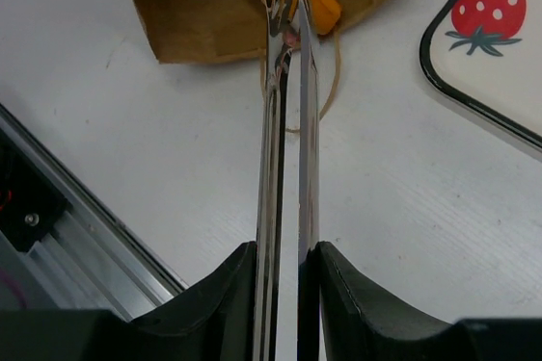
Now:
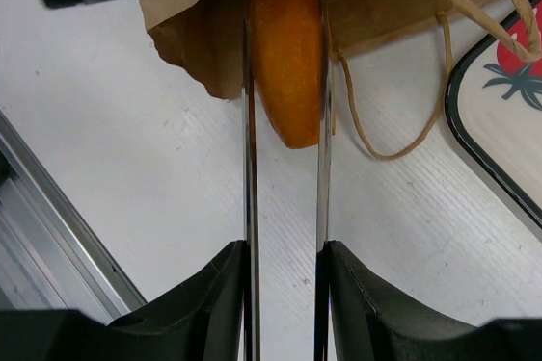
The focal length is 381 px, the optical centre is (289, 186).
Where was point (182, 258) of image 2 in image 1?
[225, 247]
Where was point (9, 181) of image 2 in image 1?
[66, 213]
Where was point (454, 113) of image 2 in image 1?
[430, 68]
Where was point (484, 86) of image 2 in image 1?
[450, 49]
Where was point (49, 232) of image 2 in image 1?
[104, 251]
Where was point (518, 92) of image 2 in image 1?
[478, 48]
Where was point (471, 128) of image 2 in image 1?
[448, 79]
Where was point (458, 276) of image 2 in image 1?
[472, 204]
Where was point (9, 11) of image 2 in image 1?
[63, 83]
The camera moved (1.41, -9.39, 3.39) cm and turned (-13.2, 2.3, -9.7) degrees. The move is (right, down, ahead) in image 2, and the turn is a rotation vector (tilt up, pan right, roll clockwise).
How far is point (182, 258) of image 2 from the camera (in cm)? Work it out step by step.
In image 1: (225, 247)
Lens distortion: small
With the camera's turn undone = (225, 247) rotated by (13.2, -2.3, 9.7) degrees = (208, 146)
Disparity in y = 146 − 258 = -112 px
Pixels from centre = 146 − 186 = -40 px
Depth = (focal length × move down − pixels from centre × move ahead) / disparity = (381 × (-9.39) − (-40) × 3.39) / (-112) = (-3577.59 − (-135.6)) / (-112) = -3441.99 / (-112) = 30.7 cm
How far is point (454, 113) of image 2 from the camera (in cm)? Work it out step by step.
In image 1: (430, 68)
Lens distortion: small
With the camera's turn undone = (430, 68) rotated by (13.2, -2.3, 9.7) degrees = (453, -7)
Disparity in y = -7 − 113 = -120 px
Pixels from centre = -7 − 186 = -193 px
Depth = (focal length × move down − pixels from centre × move ahead) / disparity = (381 × (-9.39) − (-193) × 3.39) / (-120) = (-3577.59 − (-654.27)) / (-120) = -2923.32 / (-120) = 24.4 cm
